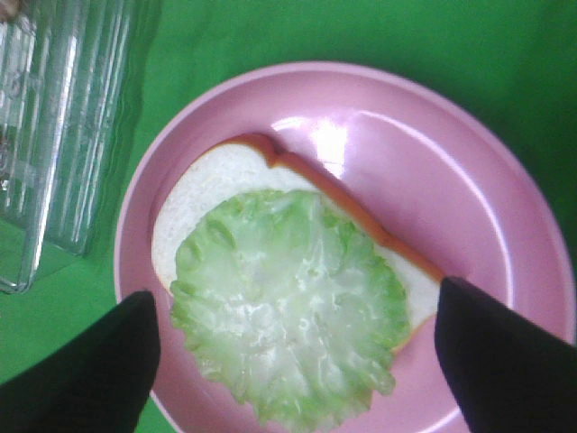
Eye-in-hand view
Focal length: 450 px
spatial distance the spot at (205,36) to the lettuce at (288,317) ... 6 in
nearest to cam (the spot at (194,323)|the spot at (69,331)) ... the spot at (194,323)
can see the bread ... yes
